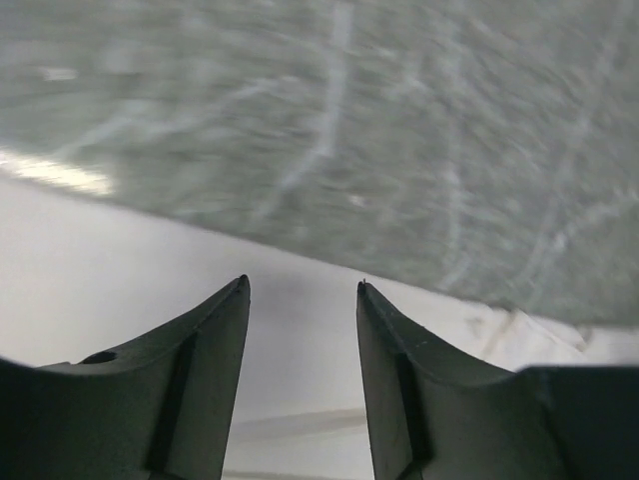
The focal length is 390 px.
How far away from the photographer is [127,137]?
198mm

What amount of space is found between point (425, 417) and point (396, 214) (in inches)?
9.12

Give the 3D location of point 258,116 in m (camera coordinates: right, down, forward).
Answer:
(-0.035, -0.074, 0.228)

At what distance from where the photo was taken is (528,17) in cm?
33.2

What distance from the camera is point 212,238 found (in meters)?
0.22

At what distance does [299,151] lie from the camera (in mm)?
241

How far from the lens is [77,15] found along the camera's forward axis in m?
0.18

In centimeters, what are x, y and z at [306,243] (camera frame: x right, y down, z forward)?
(-0.8, 0.1, 24.7)

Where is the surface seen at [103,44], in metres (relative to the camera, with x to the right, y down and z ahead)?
(-0.106, -0.098, 0.191)

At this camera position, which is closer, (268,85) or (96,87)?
(96,87)

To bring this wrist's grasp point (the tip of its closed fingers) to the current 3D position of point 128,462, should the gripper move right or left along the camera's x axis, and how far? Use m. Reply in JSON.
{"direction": "left", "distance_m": 0.025}

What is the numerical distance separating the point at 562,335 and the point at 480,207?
0.16m

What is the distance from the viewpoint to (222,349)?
0.11 meters

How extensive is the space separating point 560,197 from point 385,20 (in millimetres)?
235

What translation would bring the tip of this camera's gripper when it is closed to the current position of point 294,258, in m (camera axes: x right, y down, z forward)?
(-0.009, -0.008, 0.094)

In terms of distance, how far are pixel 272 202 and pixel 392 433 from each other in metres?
0.18

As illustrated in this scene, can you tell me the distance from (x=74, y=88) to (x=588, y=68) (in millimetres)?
435

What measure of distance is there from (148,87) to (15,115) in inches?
2.37

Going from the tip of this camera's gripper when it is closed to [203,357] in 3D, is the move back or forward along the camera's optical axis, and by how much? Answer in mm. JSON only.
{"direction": "back", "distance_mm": 58}

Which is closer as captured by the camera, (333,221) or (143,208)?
(143,208)

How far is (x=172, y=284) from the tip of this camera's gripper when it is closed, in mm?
96

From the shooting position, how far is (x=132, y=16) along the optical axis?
0.20m

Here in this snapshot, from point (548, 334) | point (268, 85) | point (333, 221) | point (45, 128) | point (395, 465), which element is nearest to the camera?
point (395, 465)

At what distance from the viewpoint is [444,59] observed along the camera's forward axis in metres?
0.29

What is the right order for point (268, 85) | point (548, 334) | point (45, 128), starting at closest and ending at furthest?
point (45, 128) → point (268, 85) → point (548, 334)

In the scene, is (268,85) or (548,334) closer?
(268,85)

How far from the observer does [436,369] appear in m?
0.07
